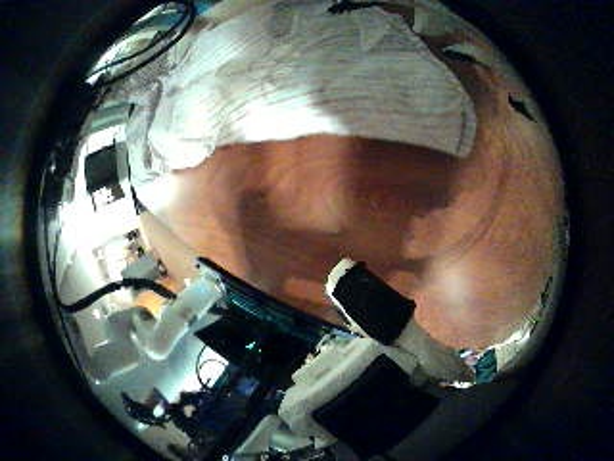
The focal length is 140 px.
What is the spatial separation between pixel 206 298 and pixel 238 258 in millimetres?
295

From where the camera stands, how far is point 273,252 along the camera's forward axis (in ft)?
0.605

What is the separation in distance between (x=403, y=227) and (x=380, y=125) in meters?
0.088

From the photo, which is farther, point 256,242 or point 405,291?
point 256,242

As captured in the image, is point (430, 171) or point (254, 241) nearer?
point (430, 171)

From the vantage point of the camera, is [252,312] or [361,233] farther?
[252,312]

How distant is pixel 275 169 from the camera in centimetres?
13.7

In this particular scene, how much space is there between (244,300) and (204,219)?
293 mm

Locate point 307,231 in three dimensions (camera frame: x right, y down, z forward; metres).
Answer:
(0.006, 0.005, 0.152)

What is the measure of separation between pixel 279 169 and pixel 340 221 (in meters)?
0.078

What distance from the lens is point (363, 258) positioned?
5.53 inches

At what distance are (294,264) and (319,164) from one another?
120mm

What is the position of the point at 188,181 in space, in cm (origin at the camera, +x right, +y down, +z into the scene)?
(-19.0, -7.6, 19.8)

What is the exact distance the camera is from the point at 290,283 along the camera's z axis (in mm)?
197

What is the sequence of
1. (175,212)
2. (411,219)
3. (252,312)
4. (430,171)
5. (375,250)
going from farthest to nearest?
(252,312), (175,212), (375,250), (411,219), (430,171)

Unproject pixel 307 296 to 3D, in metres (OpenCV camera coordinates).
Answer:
(0.009, 0.100, 0.196)

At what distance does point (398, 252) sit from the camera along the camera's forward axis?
4.86 inches

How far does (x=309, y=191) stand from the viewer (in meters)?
0.133

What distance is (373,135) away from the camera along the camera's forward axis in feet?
0.308

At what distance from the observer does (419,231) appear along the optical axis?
108 millimetres

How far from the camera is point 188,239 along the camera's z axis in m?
0.276

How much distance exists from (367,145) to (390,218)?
0.065 metres

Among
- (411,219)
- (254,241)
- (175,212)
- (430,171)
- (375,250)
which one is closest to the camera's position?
(430,171)
